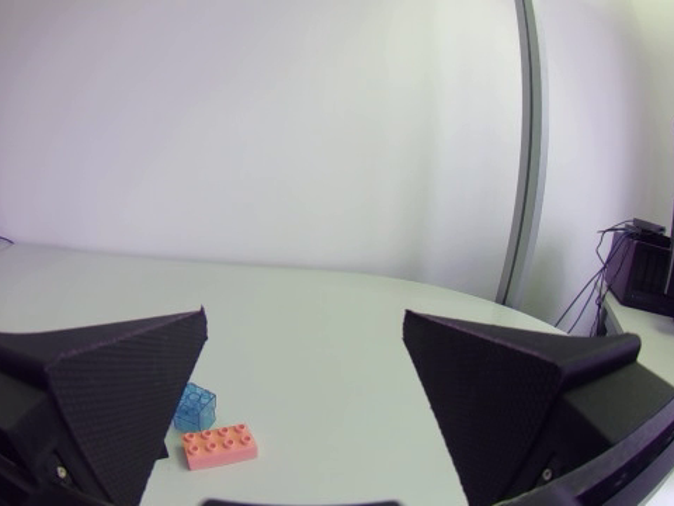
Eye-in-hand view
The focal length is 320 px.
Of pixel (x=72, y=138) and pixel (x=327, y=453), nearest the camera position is pixel (x=327, y=453).
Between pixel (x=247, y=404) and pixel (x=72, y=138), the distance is 84.4 centimeters.
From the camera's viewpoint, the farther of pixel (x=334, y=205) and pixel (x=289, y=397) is pixel (x=334, y=205).
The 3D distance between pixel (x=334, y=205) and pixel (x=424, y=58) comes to 47.4 centimeters.
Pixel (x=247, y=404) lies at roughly 31.2 centimeters from the camera.
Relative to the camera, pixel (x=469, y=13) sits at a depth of 69.7 centimeters.
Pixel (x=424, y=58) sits 72.0 centimeters from the camera.
